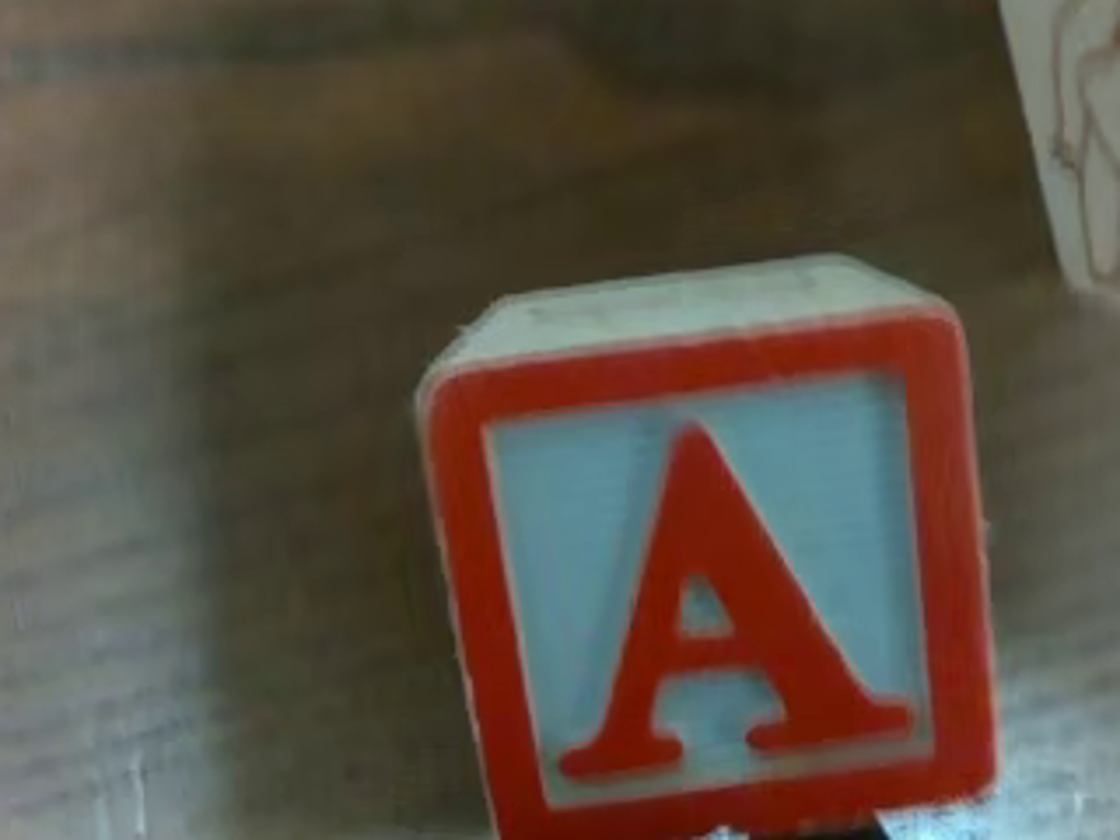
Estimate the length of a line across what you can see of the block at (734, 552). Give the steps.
Physical size ≈ 2.9 cm
Endpoints: (452, 594), (979, 517)
Apparent size = √((979 − 452)² + (594 − 517)²) = 533 px
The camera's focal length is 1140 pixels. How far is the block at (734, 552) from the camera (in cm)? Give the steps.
Distance = focal length × physical size ÷ apparent size = 1140 × 2.9 ÷ 533 = 6.2 cm
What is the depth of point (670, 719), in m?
0.06
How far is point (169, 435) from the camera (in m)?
0.09
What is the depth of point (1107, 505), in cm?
9.5
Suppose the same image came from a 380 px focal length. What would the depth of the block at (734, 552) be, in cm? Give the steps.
Distance = focal length × physical size ÷ apparent size = 380 × 2.9 ÷ 533 = 2.1 cm
